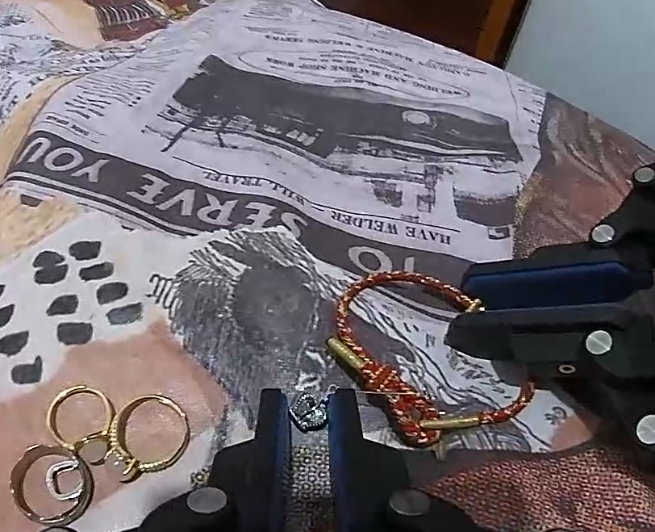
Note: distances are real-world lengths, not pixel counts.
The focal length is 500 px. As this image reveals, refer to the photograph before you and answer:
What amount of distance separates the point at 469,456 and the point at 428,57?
0.255m

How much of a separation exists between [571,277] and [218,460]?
10.6 centimetres

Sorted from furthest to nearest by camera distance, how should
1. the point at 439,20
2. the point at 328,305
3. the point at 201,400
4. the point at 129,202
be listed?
the point at 439,20 > the point at 129,202 > the point at 328,305 > the point at 201,400

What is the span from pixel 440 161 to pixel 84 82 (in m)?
0.180

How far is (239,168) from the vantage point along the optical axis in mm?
198

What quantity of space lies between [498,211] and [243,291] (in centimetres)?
10.5

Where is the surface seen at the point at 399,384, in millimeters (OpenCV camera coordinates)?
(19, 31, 127)

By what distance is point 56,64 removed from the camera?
0.840 ft

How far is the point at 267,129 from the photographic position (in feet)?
0.738

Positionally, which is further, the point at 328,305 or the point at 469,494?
the point at 328,305

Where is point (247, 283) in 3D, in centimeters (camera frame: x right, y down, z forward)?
(-2.4, 0.5, 15.0)

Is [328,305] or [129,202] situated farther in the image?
[129,202]

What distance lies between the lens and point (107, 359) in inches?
5.03

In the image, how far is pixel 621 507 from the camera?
89 millimetres

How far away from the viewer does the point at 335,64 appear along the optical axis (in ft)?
0.894

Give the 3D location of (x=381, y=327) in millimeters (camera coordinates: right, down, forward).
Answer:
(16, 18, 143)

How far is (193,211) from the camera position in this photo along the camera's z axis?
0.572 ft

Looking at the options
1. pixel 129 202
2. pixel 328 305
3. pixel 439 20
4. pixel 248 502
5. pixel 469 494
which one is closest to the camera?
pixel 248 502

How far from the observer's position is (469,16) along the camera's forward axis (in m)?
1.702

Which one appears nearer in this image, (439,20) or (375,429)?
(375,429)

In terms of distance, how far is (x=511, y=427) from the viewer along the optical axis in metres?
0.116

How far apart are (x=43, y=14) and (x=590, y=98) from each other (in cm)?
113.2

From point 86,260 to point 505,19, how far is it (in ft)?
3.975
